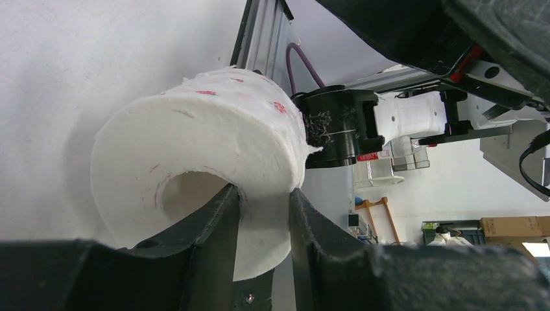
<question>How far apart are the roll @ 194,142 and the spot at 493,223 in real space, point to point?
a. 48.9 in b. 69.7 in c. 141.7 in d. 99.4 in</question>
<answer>d. 99.4 in</answer>
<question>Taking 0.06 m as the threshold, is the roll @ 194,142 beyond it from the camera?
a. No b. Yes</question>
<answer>b. Yes</answer>
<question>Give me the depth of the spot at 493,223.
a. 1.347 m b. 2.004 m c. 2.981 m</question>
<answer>b. 2.004 m</answer>
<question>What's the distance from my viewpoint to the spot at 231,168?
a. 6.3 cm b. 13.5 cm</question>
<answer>b. 13.5 cm</answer>
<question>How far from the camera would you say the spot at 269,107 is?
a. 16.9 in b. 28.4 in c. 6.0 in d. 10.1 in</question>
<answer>c. 6.0 in</answer>
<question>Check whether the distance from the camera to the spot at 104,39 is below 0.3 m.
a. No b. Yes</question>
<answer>b. Yes</answer>
